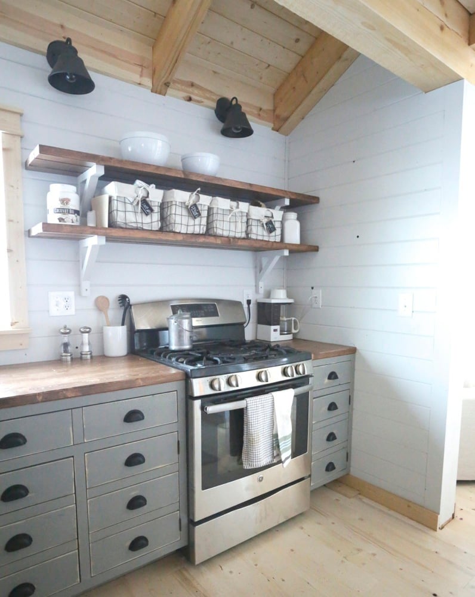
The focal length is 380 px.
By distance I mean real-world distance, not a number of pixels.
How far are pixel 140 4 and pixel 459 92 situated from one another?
164 cm

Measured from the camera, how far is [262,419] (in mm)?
1781

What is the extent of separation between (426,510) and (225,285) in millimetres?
1738

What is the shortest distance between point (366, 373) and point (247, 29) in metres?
2.16

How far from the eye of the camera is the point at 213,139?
2.46 meters

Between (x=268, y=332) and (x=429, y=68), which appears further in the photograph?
(x=268, y=332)

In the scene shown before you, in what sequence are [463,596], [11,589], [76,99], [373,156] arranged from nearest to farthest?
[11,589], [463,596], [76,99], [373,156]

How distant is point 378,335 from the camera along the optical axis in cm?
227

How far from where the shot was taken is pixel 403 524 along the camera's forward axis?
205 cm

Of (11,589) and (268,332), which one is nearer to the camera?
(11,589)

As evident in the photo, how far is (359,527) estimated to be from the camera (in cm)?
202

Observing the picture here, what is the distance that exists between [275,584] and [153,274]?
1647 mm

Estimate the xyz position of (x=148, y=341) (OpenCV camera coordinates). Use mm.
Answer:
(-500, 241, 2123)

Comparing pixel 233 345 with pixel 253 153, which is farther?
pixel 253 153

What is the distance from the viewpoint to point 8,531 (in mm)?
1285

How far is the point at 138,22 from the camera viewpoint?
76.2 inches

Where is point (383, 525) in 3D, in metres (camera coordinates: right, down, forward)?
(0.79, 1.23, 2.04)

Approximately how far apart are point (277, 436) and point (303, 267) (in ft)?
4.27

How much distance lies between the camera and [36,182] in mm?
1844

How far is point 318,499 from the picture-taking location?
2.29 m

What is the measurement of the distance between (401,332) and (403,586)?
1198 millimetres

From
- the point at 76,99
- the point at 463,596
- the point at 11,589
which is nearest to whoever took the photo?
the point at 11,589

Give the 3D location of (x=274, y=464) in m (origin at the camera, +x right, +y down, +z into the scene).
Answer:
(0.19, 0.85, 1.92)
